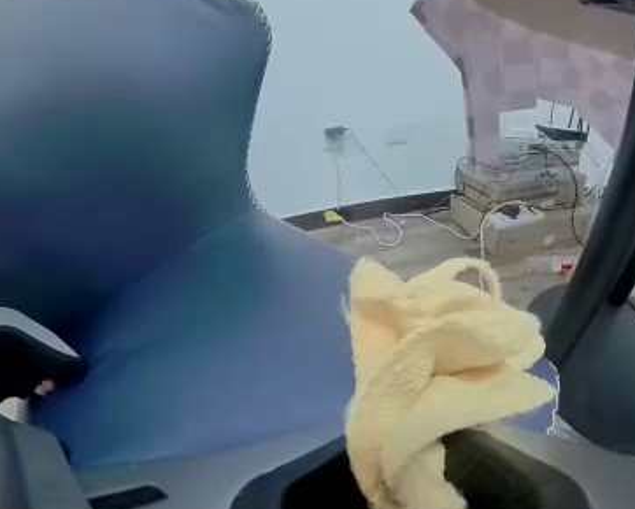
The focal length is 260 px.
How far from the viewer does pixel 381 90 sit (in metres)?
0.96

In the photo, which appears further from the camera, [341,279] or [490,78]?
[490,78]

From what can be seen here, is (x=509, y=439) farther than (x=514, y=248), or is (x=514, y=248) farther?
(x=514, y=248)

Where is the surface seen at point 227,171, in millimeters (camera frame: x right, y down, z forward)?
(-114, -102, 341)

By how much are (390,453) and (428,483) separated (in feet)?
0.08

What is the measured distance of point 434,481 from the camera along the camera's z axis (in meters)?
0.07

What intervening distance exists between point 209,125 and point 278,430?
305 millimetres

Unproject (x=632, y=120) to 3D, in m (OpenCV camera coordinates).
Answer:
(0.373, -0.197, 0.165)

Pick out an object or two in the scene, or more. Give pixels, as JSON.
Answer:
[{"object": "yellow cloth", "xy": [425, 358]}]

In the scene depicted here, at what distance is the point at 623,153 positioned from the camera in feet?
0.62

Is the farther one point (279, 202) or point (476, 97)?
point (279, 202)

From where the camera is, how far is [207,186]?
332mm

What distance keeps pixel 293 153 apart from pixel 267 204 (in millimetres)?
238

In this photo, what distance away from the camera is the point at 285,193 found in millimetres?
1153

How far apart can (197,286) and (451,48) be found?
1.556 feet

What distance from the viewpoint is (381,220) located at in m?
1.18

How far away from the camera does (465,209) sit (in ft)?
3.19

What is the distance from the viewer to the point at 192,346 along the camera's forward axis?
0.20 meters
